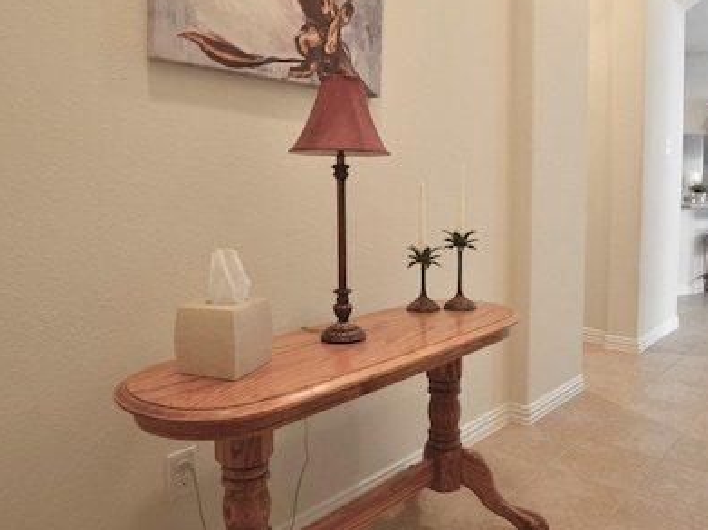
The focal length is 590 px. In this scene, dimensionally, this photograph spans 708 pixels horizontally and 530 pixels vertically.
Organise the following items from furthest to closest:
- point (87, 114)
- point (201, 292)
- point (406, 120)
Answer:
point (406, 120) > point (201, 292) > point (87, 114)

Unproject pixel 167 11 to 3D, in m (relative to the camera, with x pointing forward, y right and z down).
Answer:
(1.44, -0.45, -0.61)

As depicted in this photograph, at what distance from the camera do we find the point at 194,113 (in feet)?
5.12

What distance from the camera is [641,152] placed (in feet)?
11.7

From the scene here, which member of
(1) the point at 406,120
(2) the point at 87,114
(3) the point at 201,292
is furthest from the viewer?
(1) the point at 406,120

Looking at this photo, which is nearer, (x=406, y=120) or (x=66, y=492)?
(x=66, y=492)

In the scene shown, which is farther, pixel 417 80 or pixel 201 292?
pixel 417 80

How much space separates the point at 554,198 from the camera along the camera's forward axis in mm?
2785

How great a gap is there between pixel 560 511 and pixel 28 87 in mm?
1999

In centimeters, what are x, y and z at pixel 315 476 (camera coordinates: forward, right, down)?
(199, -11, 68)

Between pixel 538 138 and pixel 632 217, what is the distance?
1.43 m

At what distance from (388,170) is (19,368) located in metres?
1.24

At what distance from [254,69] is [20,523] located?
119 centimetres

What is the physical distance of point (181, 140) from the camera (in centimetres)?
155

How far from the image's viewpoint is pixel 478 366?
2623 millimetres

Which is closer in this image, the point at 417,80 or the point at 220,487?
the point at 220,487

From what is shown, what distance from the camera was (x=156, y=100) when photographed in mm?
1486

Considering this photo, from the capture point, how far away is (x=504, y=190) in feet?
8.68

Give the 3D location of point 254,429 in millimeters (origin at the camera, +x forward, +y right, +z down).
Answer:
(1121, -175, 295)

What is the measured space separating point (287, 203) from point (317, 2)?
61 cm

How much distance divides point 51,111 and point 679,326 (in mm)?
4527

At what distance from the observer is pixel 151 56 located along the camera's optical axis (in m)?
1.44

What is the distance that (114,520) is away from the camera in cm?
153
